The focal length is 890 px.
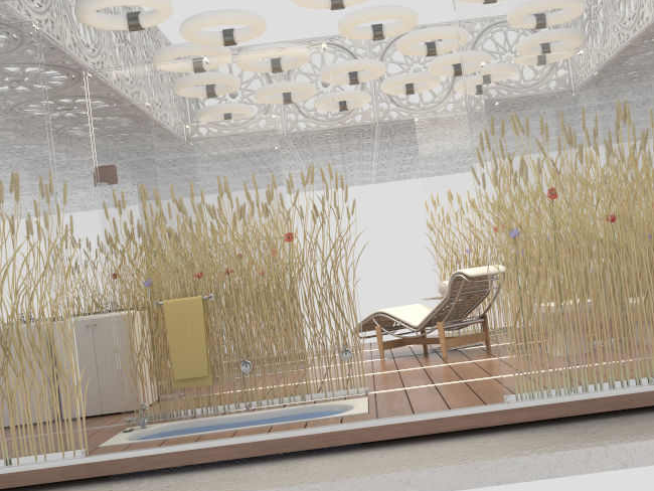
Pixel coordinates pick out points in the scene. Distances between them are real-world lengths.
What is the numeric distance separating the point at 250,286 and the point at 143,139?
4.37 ft

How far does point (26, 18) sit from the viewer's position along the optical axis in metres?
6.05

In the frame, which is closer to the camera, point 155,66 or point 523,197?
point 523,197

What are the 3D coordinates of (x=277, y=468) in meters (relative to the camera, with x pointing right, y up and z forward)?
(-0.28, -1.27, 5.09)

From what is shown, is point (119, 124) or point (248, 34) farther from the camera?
point (248, 34)

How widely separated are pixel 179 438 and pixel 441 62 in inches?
216

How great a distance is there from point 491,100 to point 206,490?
276 centimetres

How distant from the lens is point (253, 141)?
260 inches

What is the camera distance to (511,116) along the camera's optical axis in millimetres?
5284

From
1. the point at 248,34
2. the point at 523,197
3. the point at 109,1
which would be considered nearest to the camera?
the point at 523,197

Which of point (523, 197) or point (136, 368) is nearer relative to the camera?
point (523, 197)

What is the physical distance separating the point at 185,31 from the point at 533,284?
373cm

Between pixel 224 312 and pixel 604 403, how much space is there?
2.78m

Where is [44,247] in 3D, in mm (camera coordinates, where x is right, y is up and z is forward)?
(-1663, -9, 5374)

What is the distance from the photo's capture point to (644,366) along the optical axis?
520 cm

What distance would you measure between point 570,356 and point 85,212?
453cm

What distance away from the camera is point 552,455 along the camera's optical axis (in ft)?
14.9

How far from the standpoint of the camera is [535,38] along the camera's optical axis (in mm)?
5296

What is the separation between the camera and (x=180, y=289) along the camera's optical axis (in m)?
6.59

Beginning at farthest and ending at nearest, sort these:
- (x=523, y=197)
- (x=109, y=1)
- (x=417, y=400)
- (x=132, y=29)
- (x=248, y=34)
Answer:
(x=248, y=34) > (x=132, y=29) > (x=109, y=1) > (x=417, y=400) > (x=523, y=197)

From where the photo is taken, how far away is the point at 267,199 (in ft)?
21.6

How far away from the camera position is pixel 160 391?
657cm

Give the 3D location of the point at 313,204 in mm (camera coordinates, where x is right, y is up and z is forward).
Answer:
(-98, 299, 6570)
